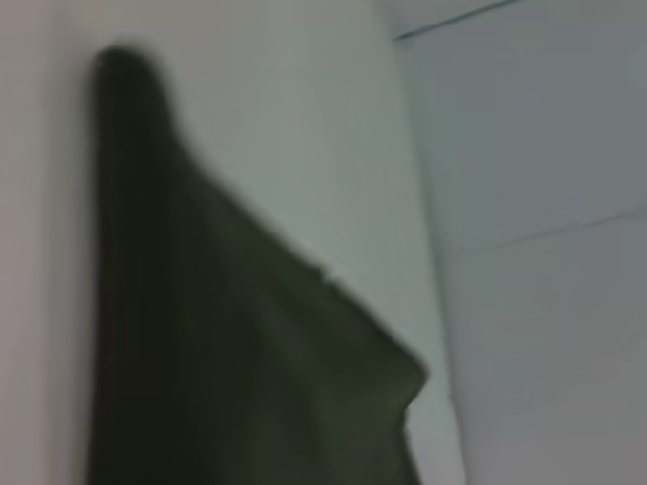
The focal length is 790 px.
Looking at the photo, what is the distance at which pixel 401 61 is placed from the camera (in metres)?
1.111

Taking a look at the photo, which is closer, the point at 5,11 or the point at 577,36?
the point at 5,11

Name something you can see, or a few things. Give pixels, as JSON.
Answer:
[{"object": "shirt", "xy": [213, 396]}]

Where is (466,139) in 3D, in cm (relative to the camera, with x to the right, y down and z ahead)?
(18.9, -13.7, 105.3)

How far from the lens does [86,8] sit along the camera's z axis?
318 mm

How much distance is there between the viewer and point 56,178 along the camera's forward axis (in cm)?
26.9

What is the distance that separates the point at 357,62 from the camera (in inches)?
31.80

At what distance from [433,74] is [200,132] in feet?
2.556

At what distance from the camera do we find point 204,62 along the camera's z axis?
1.384 feet

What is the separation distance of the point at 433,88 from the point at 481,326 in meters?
0.364

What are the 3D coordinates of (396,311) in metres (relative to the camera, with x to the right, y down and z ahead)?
(0.066, 0.063, 0.717)

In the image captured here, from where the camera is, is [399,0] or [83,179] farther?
[399,0]

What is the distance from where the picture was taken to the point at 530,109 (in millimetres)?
1034

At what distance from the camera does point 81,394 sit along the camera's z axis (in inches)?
9.88

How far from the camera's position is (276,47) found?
1.830 feet

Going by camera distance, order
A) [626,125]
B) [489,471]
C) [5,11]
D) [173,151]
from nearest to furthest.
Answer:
1. [5,11]
2. [173,151]
3. [489,471]
4. [626,125]

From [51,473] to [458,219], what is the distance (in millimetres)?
820

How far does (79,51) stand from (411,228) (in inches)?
24.31
